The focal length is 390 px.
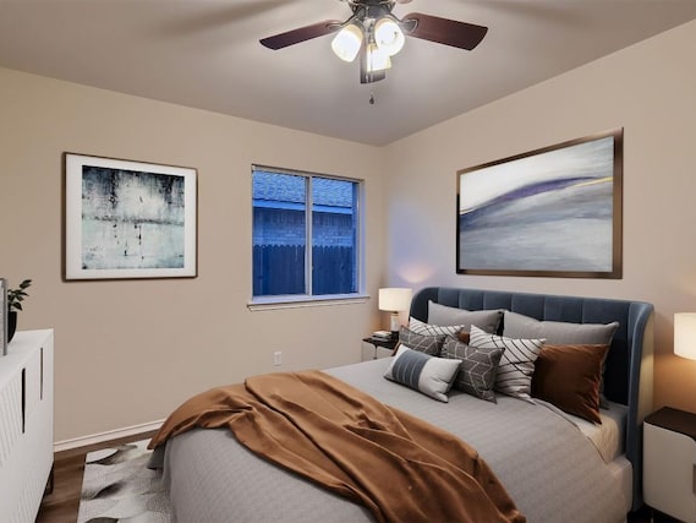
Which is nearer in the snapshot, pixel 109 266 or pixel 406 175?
pixel 109 266

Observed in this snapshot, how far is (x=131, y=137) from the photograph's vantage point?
9.86 feet

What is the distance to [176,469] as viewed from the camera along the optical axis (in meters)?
1.76

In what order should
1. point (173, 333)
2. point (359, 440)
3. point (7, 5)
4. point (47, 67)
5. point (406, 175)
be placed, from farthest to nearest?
point (406, 175) → point (173, 333) → point (47, 67) → point (7, 5) → point (359, 440)

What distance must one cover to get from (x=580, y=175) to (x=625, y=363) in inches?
47.3

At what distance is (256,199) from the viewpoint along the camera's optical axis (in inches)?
147

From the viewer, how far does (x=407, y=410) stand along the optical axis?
2.00 m

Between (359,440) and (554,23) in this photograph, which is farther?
(554,23)

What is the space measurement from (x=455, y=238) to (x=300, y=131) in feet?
5.93

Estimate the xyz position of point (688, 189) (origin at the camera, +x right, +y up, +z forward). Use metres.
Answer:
(1.86, 0.39, 2.13)

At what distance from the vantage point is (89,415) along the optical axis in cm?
286

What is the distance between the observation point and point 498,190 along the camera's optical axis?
10.2ft

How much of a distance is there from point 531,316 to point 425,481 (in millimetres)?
1728

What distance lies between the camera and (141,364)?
10.0 ft

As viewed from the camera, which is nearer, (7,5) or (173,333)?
(7,5)

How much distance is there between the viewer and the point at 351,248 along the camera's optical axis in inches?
172

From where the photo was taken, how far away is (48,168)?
8.99 feet

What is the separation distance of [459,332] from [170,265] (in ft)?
7.55

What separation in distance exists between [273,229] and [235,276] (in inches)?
25.7

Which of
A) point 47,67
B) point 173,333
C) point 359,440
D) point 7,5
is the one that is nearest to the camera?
point 359,440

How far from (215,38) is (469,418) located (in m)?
2.47

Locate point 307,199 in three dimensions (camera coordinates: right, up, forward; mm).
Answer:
(-418, 646, 4045)

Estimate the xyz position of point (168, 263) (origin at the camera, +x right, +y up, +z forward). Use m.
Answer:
(-1.45, -0.02, 3.16)
